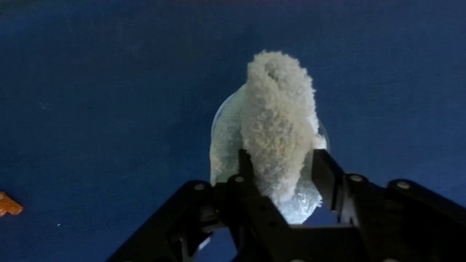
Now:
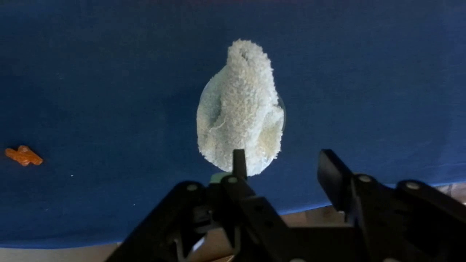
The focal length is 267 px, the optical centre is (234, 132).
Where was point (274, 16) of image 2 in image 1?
[297, 22]
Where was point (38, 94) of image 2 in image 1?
[16, 128]
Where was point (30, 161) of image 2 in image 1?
[7, 211]
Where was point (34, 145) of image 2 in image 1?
[12, 189]
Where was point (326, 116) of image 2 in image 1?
[364, 138]
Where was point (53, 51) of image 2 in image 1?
[33, 76]
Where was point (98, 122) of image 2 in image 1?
[89, 159]
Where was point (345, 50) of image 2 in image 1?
[384, 58]
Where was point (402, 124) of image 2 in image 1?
[457, 143]
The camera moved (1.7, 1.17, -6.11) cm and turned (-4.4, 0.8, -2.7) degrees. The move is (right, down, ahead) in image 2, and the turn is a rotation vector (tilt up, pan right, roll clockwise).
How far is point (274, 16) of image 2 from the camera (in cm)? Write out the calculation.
Match in image 1: (297, 22)
Lens distortion: small
Without the rotation = (297, 22) rotated by (4.4, -0.8, 2.7) degrees = (301, 1)
Disparity in x = 301 − 274 = 27 px
Pixels from centre = 301 − 234 = 67 px
Depth = (focal length × move right − pixels from centre × move ahead) / disparity = (267 × 1.7 − 67 × (-6.11)) / 27 = (453.9 − (-409.37)) / 27 = 863.27 / 27 = 32.0 cm
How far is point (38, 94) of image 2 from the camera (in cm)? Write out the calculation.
Match in image 1: (16, 128)
Lens distortion: small
Without the rotation = (16, 128) rotated by (4.4, -0.8, 2.7) degrees = (9, 97)
Disparity in x = 9 − 38 = -29 px
Pixels from centre = 9 − 234 = -225 px
Depth = (focal length × move right − pixels from centre × move ahead) / disparity = (267 × 1.7 − (-225) × (-6.11)) / (-29) = (453.9 − 1374.75) / (-29) = -920.85 / (-29) = 31.8 cm
